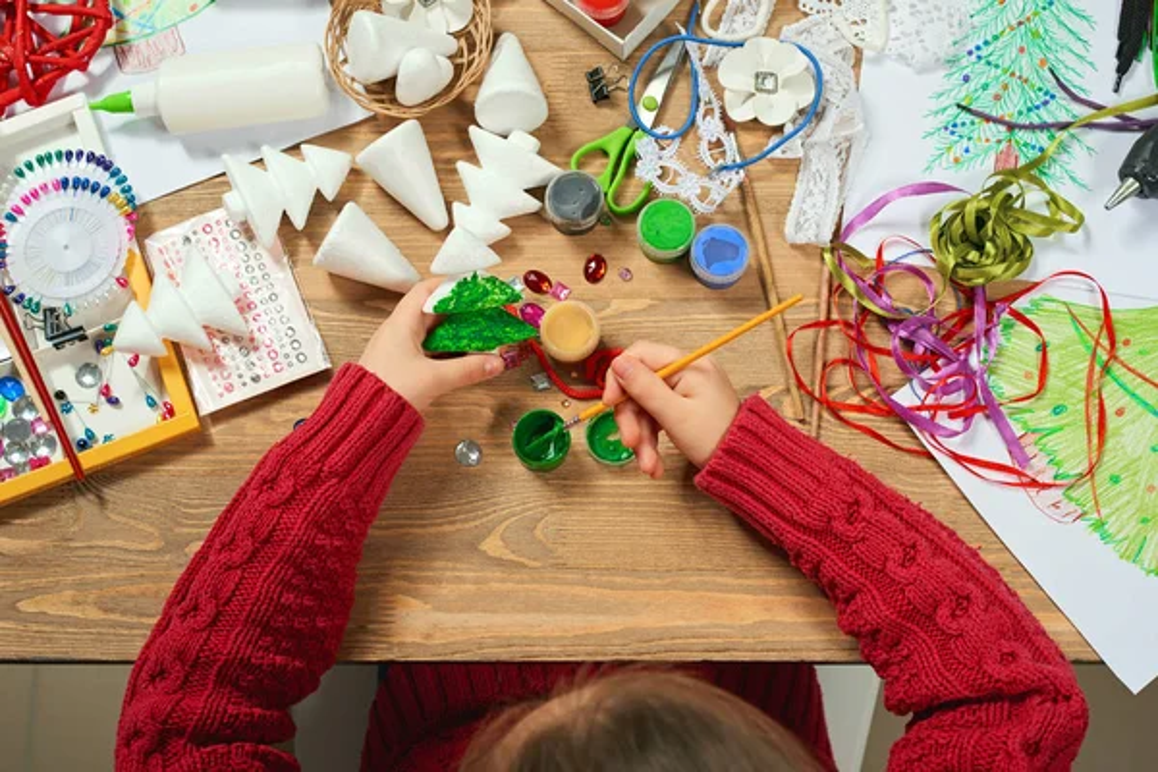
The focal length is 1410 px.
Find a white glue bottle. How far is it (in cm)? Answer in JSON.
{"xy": [230, 89], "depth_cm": 81.4}
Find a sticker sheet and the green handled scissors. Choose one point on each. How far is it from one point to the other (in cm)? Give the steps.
Sticker sheet: pixel (259, 305), depth ≈ 81.3 cm
Green handled scissors: pixel (632, 136), depth ≈ 82.6 cm
Offset in the image plane ≈ 23.7 cm
Depth offset = 82.6 − 81.3 = 1.3 cm
Straight-line distance = √(offset in the image plane² + depth offset²) = √(23.7² + 1.3²) = 23.7 cm
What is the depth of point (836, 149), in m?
0.83
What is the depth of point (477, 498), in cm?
79.2
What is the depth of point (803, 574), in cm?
77.8
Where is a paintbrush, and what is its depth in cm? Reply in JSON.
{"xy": [672, 369], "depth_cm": 78.2}
